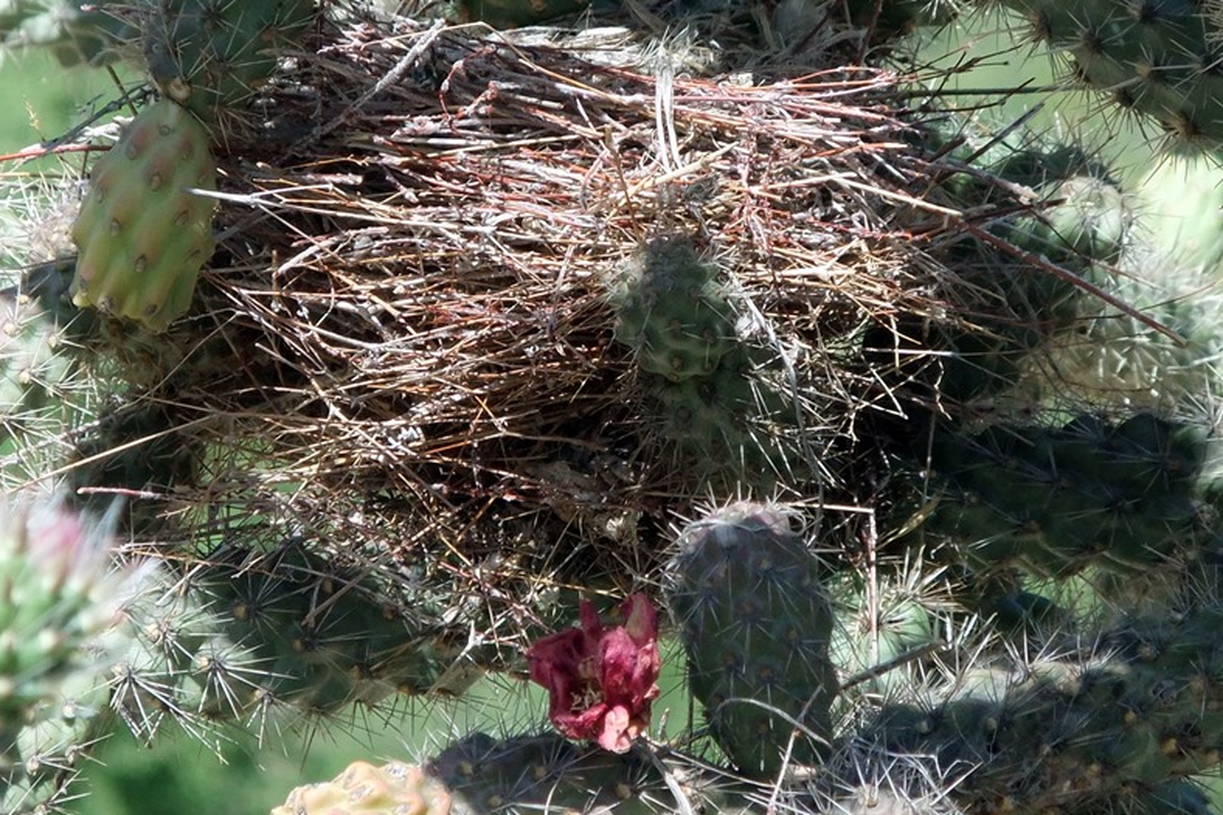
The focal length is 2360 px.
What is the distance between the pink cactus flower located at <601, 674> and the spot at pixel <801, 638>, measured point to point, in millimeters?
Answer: 33
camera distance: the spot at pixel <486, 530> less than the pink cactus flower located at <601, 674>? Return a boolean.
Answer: false
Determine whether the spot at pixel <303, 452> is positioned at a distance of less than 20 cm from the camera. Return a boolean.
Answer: false
